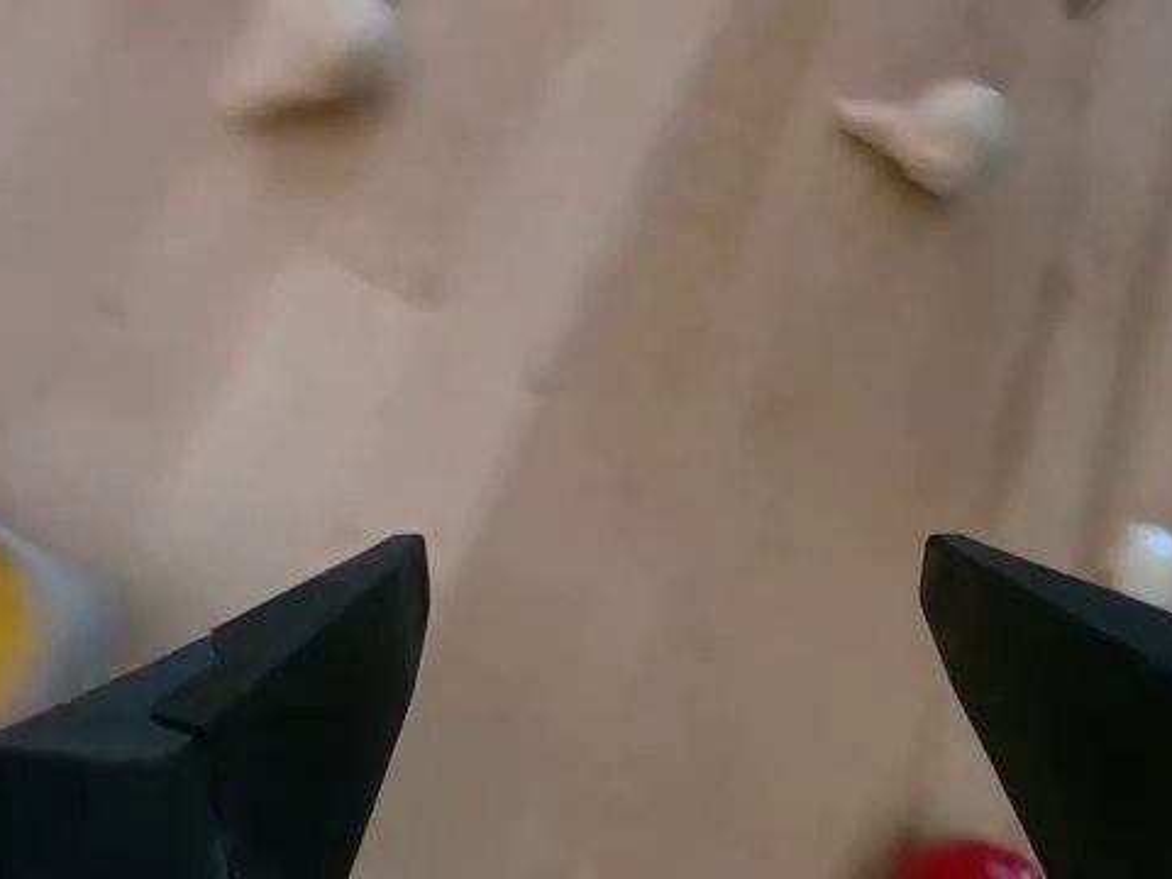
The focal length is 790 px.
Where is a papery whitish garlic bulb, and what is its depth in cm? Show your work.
Position in the image: (948, 133)
Edge pixels: (920, 95), (939, 194)
Size in pixels = √((939 − 920)² + (194 − 95)²) = 101 px
Real size ≈ 4.1 cm
Distance = focal length × real size ÷ size in pixels = 790 × 4.1 ÷ 101 = 32.1 cm
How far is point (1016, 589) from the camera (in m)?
0.086
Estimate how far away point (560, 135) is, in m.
0.306
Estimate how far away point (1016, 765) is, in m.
0.087
